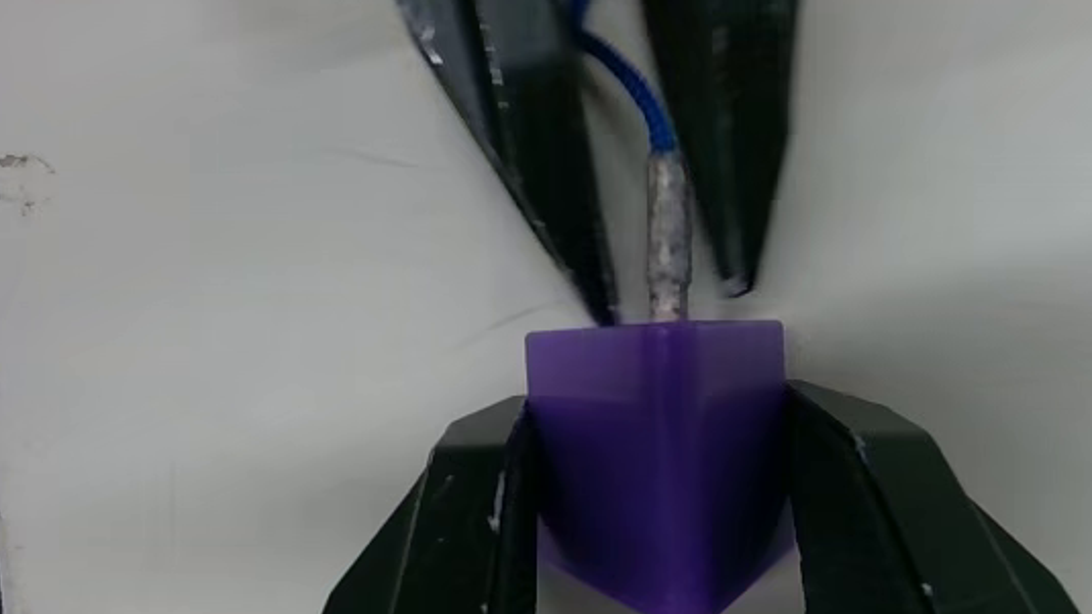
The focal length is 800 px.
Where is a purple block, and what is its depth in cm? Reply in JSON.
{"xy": [656, 415], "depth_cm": 7.6}
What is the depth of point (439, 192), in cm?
10.5
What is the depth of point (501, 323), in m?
0.10
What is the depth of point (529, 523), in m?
0.08
